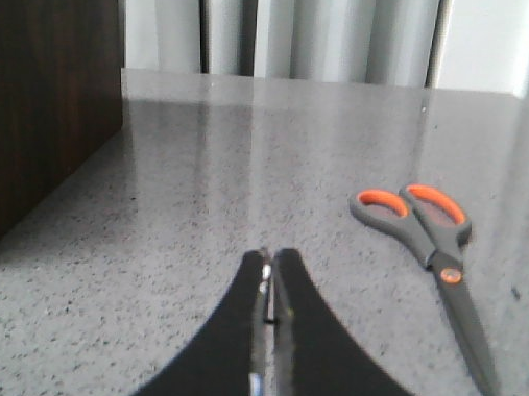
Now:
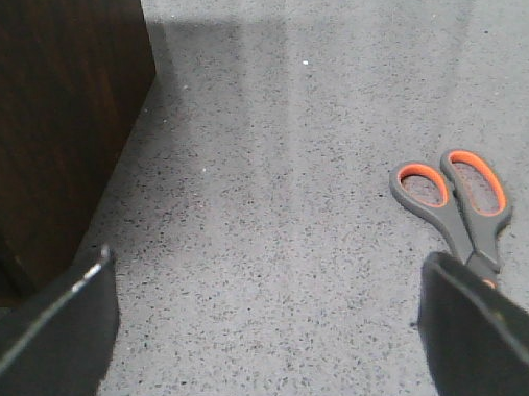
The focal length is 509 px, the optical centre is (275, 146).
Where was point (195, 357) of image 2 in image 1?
[124, 322]
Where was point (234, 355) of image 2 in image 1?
[170, 322]
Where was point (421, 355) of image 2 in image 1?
[385, 332]
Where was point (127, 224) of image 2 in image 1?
[68, 219]
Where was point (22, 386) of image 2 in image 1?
on the gripper
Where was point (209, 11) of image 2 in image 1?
[181, 98]
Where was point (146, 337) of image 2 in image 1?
[69, 303]
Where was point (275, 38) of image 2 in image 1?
[242, 116]
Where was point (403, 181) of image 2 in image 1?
[362, 204]
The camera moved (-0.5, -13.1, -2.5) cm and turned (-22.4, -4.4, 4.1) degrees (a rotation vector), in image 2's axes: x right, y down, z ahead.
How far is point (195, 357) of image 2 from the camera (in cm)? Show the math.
Match in image 1: (124, 322)
Lens distortion: small
With the camera's turn undone = (124, 322) rotated by (22.4, 4.4, -4.1) degrees = (178, 123)
Parallax in y = 123 - 357 = -234 px
Pixels from centre = 123 - 146 = -23 px
Depth = (focal length × move down - pixels from centre × move ahead) / parallax = (509 × (-13.1) - (-23) × (-2.5)) / (-234) = (-6667.9 - 57.5) / (-234) = -6725.4 / (-234) = 28.7 cm
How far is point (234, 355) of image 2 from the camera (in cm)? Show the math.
Match in image 1: (170, 322)
Lens distortion: small
With the camera's turn undone = (170, 322) rotated by (22.4, 4.4, -4.1) degrees = (220, 121)
Parallax in y = 121 - 355 = -234 px
Pixels from centre = 121 - 146 = -25 px
Depth = (focal length × move down - pixels from centre × move ahead) / parallax = (509 × (-13.1) - (-25) × (-2.5)) / (-234) = (-6667.9 - 62.5) / (-234) = -6730.4 / (-234) = 28.8 cm
